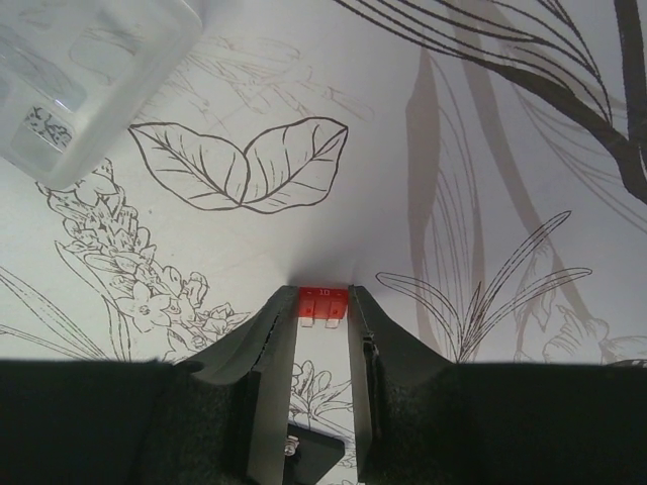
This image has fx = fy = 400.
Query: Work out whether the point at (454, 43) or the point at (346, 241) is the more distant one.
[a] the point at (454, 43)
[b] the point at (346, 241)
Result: b
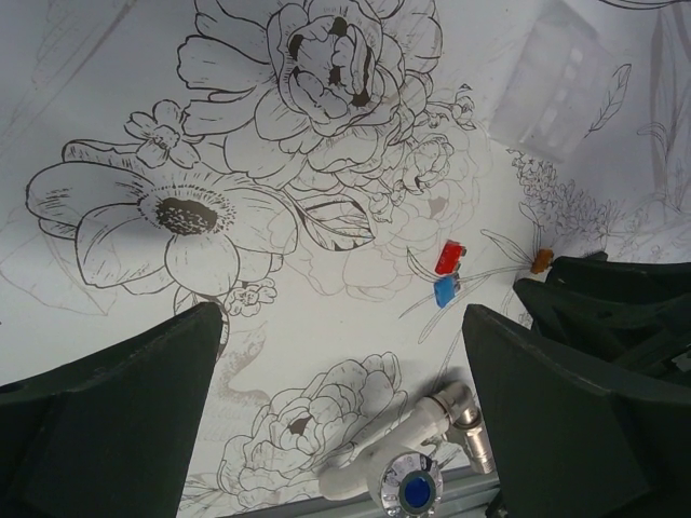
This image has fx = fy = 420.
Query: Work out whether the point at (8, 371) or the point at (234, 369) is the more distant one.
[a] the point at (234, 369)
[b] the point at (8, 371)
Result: a
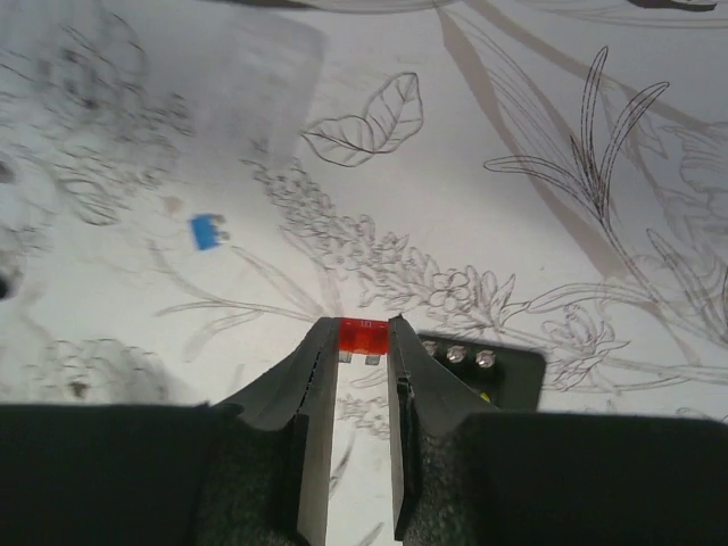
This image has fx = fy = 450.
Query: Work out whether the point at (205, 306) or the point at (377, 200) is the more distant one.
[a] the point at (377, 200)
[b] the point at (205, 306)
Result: b
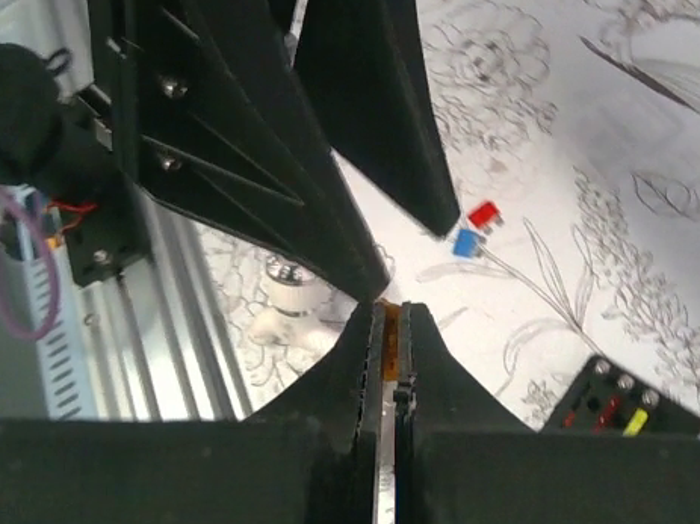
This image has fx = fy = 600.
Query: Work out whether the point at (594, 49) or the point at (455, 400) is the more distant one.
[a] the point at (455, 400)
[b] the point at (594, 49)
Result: b
